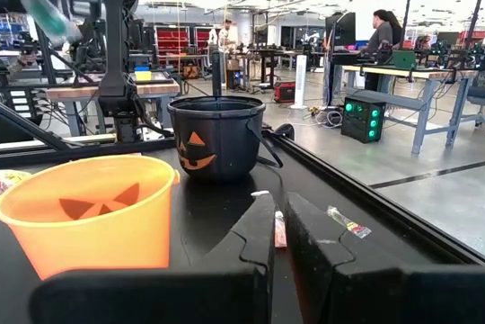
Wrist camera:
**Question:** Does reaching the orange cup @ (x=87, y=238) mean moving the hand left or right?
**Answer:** left

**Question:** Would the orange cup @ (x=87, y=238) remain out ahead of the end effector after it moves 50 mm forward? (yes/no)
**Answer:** yes

